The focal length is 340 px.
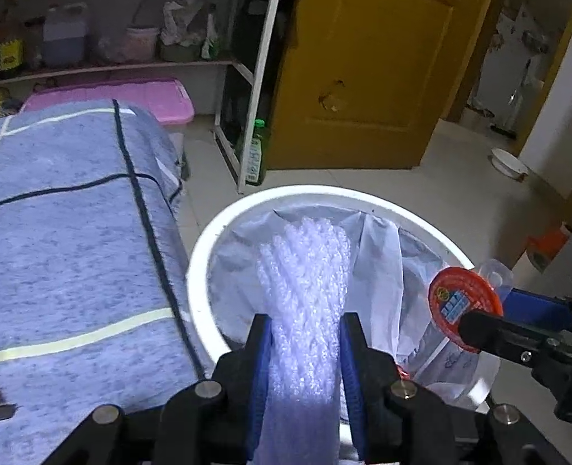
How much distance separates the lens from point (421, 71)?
1174 mm

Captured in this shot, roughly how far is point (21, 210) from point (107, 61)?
92.7cm

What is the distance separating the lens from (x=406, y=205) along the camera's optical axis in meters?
1.254

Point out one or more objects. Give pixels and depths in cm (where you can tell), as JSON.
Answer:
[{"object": "white foam-net sleeve", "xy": [306, 298]}, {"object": "blue checked cloth", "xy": [58, 214], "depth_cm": 22.1}, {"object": "wooden door", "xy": [392, 8], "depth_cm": 93.9}]

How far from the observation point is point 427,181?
1.459m

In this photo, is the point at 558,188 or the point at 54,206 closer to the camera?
the point at 54,206

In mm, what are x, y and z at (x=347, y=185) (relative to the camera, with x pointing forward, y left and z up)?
(1262, -231, 178)

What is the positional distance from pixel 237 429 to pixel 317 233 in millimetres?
100

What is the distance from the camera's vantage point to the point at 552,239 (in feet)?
2.606

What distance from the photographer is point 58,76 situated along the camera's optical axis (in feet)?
2.836

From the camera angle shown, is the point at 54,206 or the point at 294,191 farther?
the point at 294,191

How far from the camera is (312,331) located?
111 mm

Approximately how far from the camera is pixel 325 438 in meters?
0.098

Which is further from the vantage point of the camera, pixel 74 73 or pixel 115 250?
pixel 74 73

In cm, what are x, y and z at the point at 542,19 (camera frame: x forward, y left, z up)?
(193.7, -223.8, 190.9)

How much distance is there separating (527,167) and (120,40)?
2376mm

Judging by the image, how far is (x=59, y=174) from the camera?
0.843 feet

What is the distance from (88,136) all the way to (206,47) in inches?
32.67
